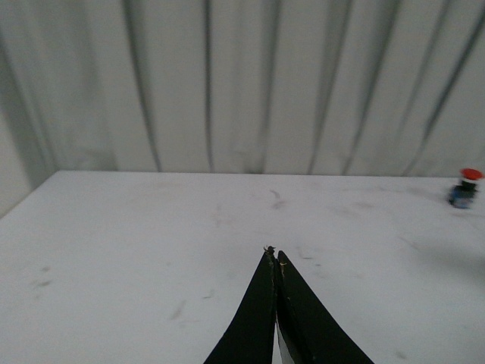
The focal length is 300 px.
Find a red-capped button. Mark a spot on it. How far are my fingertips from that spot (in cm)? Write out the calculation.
Where the fingertips would meet: at (269, 250), depth ≈ 10.2 cm
Red-capped button: at (466, 186), depth ≈ 58.2 cm
Ahead = object depth - fingertip depth = 58.2 - 10.2 = 48.0 cm
Right of the fingertips ≈ 42.6 cm
Down from the fingertips ≈ -2.2 cm
Distance = √(ahead² + right² + down²) = √(48.0² + 42.6² + (-2.2)²) = 64.2 cm
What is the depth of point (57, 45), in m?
0.548
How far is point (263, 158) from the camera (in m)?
0.684
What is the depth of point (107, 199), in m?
0.613
